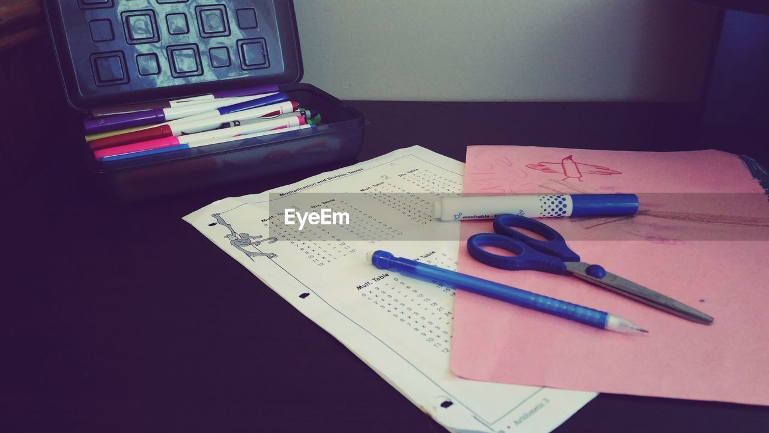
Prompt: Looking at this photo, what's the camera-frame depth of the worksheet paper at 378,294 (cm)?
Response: Approximately 39 cm.

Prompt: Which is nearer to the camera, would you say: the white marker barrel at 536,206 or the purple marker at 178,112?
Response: The closer one is the white marker barrel.

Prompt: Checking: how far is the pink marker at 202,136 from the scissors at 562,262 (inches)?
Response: About 10 in.

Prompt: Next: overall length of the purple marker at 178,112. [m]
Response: close to 0.14 m

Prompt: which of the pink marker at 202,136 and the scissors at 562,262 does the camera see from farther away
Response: It would be the pink marker.

